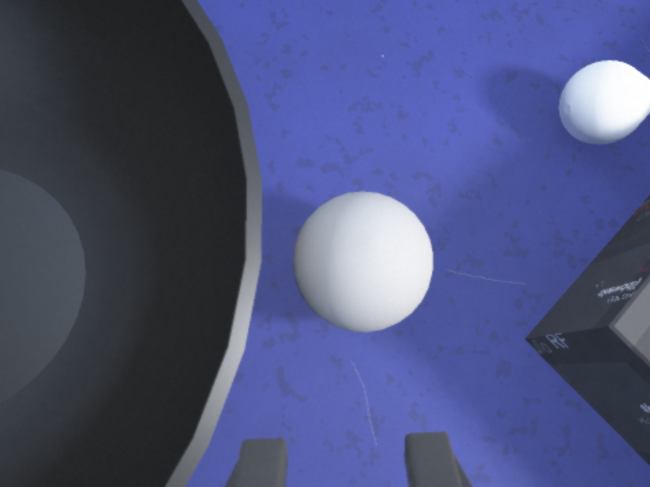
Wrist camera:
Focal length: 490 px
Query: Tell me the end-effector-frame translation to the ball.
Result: Right: 0.5 centimetres, up: 0.9 centimetres and forward: 5.2 centimetres
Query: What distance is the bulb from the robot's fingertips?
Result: 15.1 centimetres
